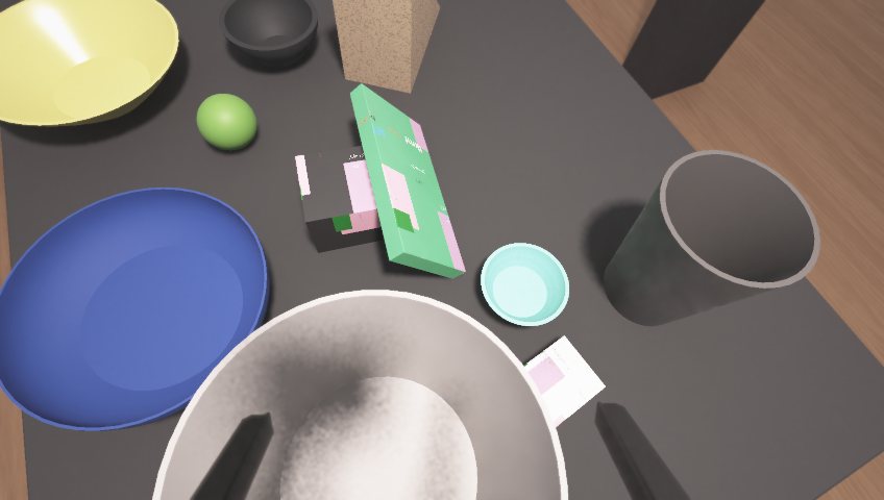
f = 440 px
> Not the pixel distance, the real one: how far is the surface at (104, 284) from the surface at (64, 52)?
23 centimetres
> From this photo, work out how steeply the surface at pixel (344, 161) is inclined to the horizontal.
0 deg
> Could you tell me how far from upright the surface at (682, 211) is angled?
7 deg
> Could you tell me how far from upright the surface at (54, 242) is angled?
8 deg
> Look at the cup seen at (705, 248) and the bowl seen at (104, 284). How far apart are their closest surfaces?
23 centimetres
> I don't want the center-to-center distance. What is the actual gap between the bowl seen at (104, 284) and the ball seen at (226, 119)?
6 centimetres
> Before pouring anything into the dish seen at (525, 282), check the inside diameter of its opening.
6 centimetres
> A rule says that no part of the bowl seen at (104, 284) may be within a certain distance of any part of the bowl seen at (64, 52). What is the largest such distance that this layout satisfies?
7 centimetres
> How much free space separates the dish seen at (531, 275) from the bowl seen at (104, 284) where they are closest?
14 centimetres
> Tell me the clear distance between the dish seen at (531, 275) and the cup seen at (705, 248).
3 centimetres
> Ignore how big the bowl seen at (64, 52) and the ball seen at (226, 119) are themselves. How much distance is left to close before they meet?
3 centimetres
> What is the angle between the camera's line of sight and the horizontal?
63 deg
